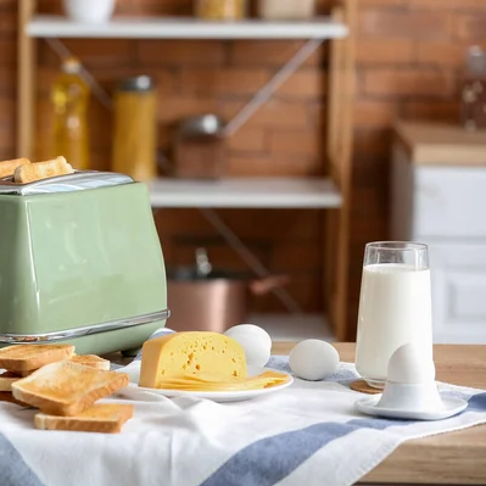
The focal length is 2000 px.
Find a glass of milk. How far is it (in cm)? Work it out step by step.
Location: (392, 306)
Edge pixels: (378, 386), (403, 243)
Size in the image = sqrt((403 - 378)**2 + (386 - 243)**2) = 145 px
Physical size ~ 15.5 cm
Depth = focal length * physical size / size in the image = 2000 * 15.5 / 145 = 213.8 cm
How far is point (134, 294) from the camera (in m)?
2.315
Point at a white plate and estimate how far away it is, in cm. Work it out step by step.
Location: (223, 394)
Edge pixels: (130, 386), (292, 383)
Size in the image = sqrt((292 - 130)**2 + (386 - 383)**2) = 162 px
Physical size ~ 16.7 cm
Depth = focal length * physical size / size in the image = 2000 * 16.7 / 162 = 206.2 cm
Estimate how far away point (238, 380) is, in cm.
211.0
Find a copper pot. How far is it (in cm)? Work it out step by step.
Location: (212, 296)
Edge pixels: (168, 302), (286, 280)
Size in the image = sqrt((286 - 168)**2 + (302 - 280)**2) = 120 px
Physical size ~ 23.1 cm
Depth = focal length * physical size / size in the image = 2000 * 23.1 / 120 = 385.0 cm
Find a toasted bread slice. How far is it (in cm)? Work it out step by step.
Location: (67, 387)
Edge pixels: (14, 392), (127, 381)
Size in the image = sqrt((127 - 14)**2 + (392 - 381)**2) = 114 px
Physical size ~ 11.5 cm
Depth = focal length * physical size / size in the image = 2000 * 11.5 / 114 = 201.8 cm
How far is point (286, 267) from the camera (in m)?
4.285
